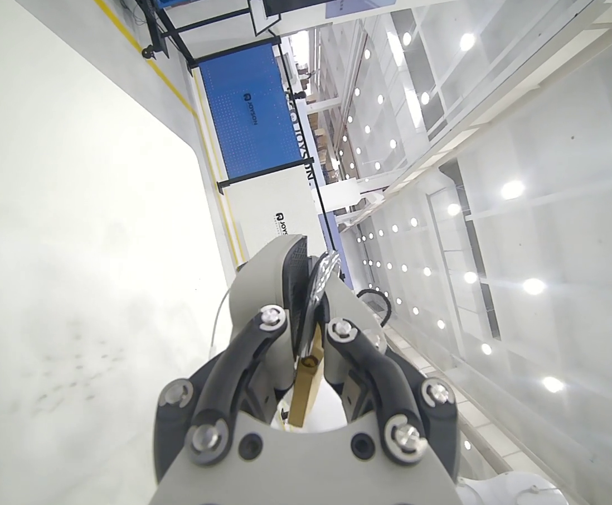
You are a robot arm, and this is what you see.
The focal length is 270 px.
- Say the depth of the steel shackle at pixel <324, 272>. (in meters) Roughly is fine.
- 0.12 meters
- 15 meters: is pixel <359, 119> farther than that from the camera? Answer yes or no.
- no
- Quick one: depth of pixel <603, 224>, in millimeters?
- 3078 millimeters
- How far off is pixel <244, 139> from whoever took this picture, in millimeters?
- 3041 millimeters
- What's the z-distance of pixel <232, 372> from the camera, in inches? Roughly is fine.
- 3 inches
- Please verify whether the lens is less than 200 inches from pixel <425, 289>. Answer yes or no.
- no
